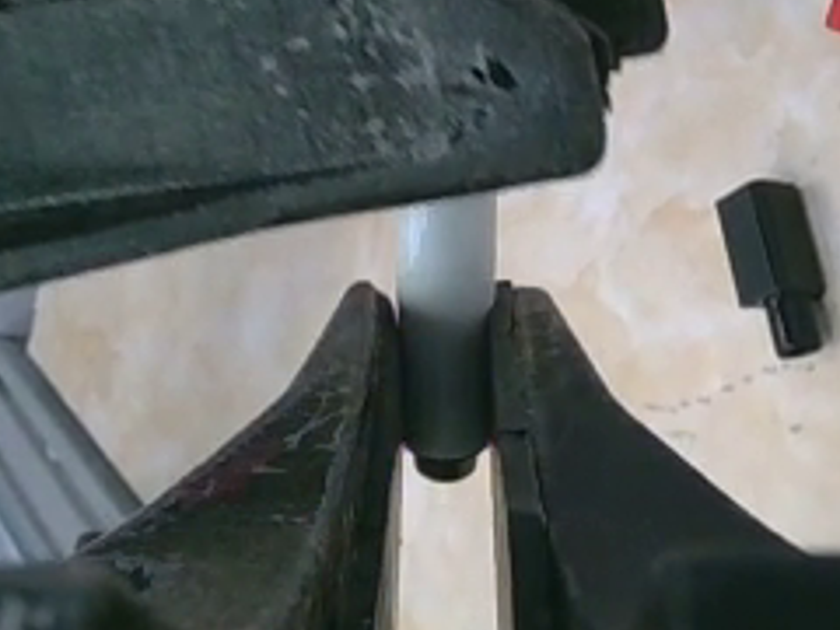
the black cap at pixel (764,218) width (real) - 16 mm.
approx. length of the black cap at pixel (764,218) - 33 mm.
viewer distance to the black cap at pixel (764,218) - 262 mm.
